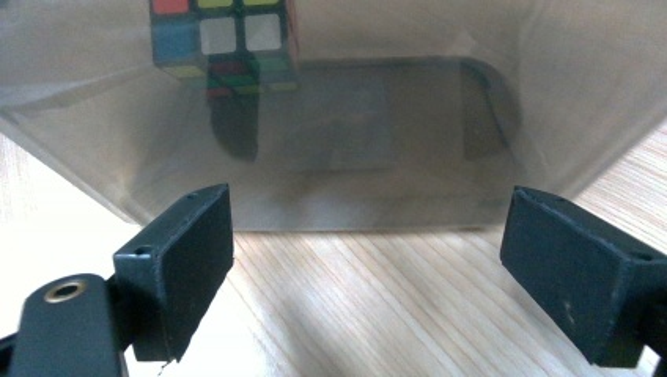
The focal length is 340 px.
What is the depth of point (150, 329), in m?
0.064
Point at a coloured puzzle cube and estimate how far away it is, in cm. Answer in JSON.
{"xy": [225, 43], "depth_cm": 7.1}
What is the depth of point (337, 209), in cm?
12.7
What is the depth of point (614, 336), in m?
0.064
